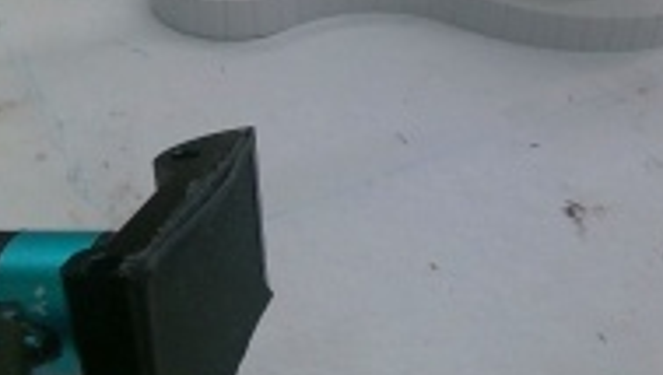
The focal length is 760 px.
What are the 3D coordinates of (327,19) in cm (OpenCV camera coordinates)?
(0.0, -6.4, 28.9)

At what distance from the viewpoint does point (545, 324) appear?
0.184 meters

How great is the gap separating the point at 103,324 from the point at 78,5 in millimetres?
237

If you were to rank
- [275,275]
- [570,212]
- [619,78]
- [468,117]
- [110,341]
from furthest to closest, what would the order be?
[619,78]
[468,117]
[570,212]
[275,275]
[110,341]

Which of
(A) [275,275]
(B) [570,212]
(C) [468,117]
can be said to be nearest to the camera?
(A) [275,275]

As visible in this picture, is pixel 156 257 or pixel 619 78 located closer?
pixel 156 257

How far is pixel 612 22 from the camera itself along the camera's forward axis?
0.276 metres

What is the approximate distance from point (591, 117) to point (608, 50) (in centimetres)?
4.7

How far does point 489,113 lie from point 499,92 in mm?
14

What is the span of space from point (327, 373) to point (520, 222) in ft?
0.240

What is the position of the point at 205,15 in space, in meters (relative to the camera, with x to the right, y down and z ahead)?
(-0.043, -0.060, 0.271)

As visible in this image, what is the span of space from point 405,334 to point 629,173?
9.7cm

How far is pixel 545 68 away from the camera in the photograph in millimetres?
270

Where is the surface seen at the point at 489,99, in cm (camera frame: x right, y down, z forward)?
(5.4, -3.0, 25.3)

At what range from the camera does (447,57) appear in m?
0.272

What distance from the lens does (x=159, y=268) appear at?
0.250 feet

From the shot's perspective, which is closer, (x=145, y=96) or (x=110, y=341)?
(x=110, y=341)

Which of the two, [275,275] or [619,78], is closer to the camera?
[275,275]

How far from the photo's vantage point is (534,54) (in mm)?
276

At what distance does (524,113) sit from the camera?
0.814 ft

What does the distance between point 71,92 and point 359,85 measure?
90 mm

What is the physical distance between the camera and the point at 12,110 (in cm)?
24.0

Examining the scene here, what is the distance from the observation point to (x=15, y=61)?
0.260m
